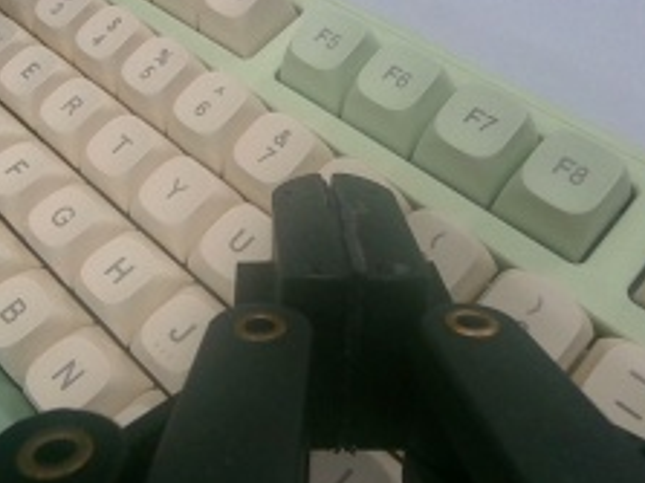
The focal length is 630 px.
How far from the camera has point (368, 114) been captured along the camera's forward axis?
0.128 meters

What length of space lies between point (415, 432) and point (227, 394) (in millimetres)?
28

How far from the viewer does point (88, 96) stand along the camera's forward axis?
0.140 meters

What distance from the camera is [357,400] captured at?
0.079 metres

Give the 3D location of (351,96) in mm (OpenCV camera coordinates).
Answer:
(6, -30, 129)

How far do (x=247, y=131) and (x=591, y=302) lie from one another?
0.071m

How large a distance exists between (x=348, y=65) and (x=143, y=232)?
5.5cm

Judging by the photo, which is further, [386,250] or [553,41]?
[553,41]

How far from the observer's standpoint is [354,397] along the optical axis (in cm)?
7.9

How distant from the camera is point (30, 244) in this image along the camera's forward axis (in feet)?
0.412

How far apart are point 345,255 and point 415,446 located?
0.025 metres

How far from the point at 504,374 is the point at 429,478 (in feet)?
0.057

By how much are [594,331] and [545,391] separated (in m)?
0.052

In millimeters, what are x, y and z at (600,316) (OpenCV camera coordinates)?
(46, 12, 108)

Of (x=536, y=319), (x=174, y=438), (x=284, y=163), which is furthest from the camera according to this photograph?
(x=284, y=163)

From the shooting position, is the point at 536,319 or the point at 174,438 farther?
the point at 536,319

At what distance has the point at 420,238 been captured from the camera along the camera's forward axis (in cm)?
11.0

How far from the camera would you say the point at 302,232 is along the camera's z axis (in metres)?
0.086

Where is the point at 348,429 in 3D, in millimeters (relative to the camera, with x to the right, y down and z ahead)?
(3, 24, 79)

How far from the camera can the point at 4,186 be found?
129 mm

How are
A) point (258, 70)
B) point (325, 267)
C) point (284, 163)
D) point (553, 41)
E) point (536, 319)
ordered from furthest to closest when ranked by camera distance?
point (553, 41) > point (258, 70) > point (284, 163) > point (536, 319) > point (325, 267)

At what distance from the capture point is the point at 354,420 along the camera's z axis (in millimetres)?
79

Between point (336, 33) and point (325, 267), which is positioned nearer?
point (325, 267)
